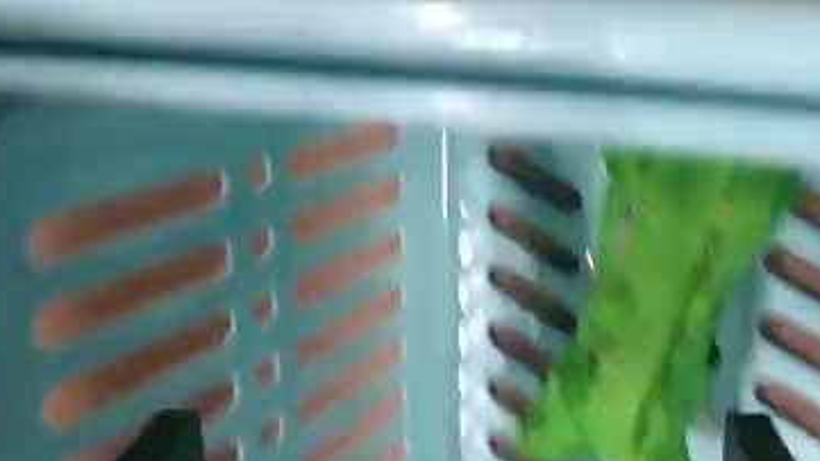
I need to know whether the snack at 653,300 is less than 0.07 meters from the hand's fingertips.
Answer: no
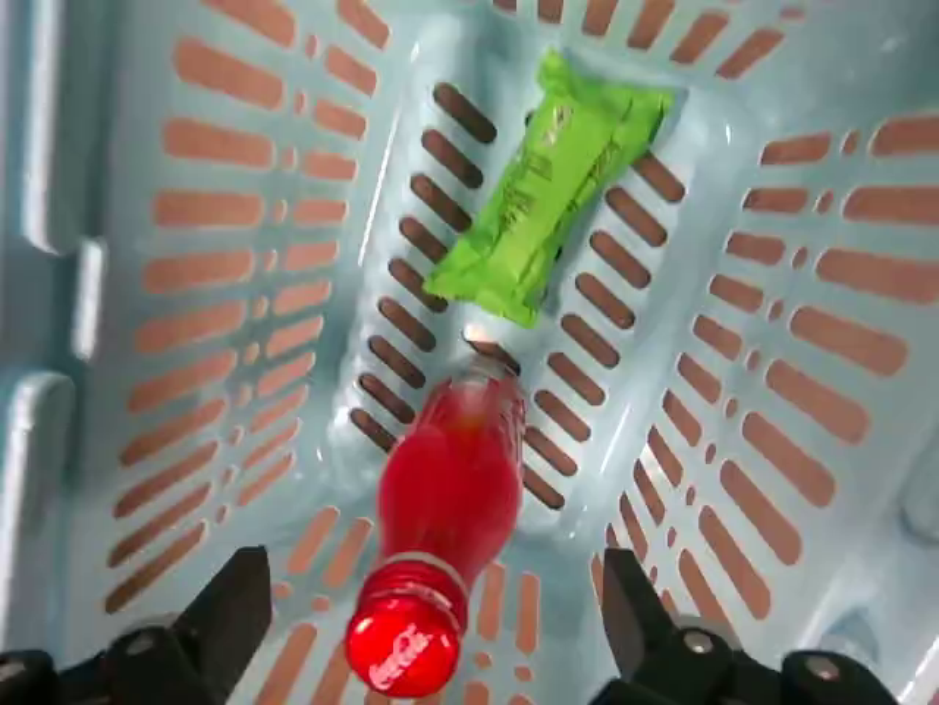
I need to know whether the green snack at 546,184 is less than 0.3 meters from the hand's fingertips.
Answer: yes
